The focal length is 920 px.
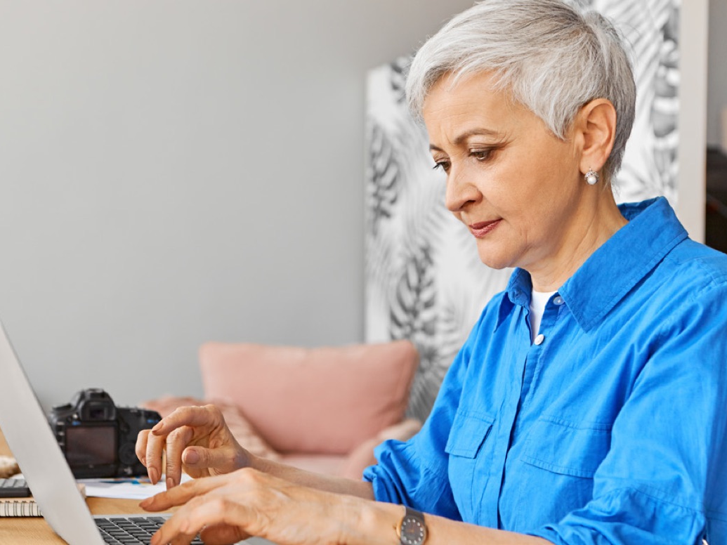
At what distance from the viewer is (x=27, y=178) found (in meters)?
3.68

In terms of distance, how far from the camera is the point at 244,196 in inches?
157

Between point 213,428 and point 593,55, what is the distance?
2.30 feet

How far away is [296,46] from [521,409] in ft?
10.3

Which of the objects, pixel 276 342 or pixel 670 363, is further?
pixel 276 342

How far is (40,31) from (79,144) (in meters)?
0.46

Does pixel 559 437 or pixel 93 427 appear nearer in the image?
pixel 559 437

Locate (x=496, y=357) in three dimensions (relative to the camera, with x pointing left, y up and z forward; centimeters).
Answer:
(-19, -12, 134)

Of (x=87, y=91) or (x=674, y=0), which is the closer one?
(x=674, y=0)

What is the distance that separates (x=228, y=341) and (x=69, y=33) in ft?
4.65

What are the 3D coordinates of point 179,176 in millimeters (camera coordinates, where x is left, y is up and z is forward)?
(774, 403, 3889)

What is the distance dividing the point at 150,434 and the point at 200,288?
2.78 m

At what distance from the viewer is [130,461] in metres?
1.57

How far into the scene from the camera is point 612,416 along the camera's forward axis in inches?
40.8

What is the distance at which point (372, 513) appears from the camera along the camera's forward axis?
2.96 feet

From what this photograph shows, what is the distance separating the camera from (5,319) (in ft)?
12.2

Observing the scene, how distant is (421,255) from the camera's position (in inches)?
148

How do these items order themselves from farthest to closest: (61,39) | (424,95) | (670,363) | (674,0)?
(61,39) > (674,0) > (424,95) > (670,363)

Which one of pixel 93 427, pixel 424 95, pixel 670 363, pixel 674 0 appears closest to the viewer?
pixel 670 363

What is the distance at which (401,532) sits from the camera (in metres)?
0.90

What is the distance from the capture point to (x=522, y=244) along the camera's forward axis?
1195mm

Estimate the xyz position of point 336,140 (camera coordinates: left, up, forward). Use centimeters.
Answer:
(12, 60, 415)

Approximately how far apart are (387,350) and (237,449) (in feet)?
6.91
